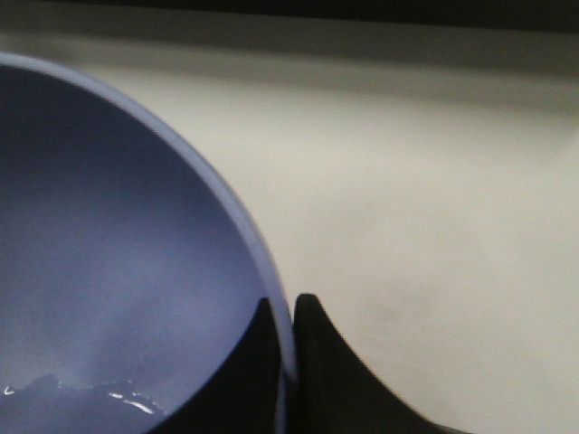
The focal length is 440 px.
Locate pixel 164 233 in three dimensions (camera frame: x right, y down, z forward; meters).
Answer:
(-0.040, 0.008, 0.139)

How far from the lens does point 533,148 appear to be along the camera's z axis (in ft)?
1.02

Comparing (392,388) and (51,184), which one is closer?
(51,184)

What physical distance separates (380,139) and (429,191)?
0.180ft

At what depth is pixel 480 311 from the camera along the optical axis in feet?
1.21

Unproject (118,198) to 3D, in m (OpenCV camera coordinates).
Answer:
(-0.053, -0.003, 0.136)

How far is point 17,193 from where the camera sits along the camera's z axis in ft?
0.44

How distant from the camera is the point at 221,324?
0.14 metres

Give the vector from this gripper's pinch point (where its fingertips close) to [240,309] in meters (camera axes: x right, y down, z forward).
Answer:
(-0.017, 0.000, 0.020)

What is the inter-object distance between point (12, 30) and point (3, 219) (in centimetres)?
28.0

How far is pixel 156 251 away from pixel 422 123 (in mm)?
235

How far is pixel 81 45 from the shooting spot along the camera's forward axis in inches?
13.38

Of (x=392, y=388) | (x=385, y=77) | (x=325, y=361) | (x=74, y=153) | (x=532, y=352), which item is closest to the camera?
(x=325, y=361)

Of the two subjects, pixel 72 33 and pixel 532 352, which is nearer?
pixel 72 33

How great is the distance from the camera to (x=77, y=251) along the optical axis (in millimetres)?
143

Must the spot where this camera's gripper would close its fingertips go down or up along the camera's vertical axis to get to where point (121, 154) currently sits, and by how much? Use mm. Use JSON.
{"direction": "up", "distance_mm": 47}

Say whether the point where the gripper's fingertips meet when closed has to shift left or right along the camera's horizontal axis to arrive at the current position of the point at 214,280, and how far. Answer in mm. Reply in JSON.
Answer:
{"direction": "left", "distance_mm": 25}

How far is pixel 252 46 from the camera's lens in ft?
1.04

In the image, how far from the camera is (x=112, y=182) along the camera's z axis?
0.13 metres

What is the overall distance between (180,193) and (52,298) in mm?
57

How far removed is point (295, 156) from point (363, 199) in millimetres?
63

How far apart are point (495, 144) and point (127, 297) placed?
0.27 metres

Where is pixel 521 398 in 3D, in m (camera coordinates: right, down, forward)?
(0.201, 0.168, 0.394)

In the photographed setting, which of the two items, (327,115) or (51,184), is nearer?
(51,184)

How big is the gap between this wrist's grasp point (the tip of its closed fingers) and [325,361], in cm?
3.6

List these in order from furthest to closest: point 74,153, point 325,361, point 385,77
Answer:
point 385,77, point 74,153, point 325,361

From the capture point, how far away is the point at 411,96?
0.31 meters
